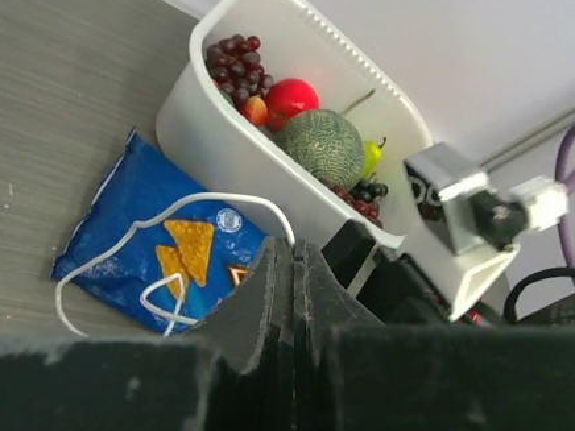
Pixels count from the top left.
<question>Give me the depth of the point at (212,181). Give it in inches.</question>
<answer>22.7 in</answer>
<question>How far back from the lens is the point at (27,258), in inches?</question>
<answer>18.2 in</answer>
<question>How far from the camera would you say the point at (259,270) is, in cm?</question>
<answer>11.4 cm</answer>
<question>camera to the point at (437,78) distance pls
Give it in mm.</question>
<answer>929 mm</answer>
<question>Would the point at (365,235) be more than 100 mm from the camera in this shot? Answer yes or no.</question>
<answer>Yes</answer>
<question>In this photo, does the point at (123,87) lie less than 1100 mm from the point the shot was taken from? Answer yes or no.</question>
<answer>Yes</answer>
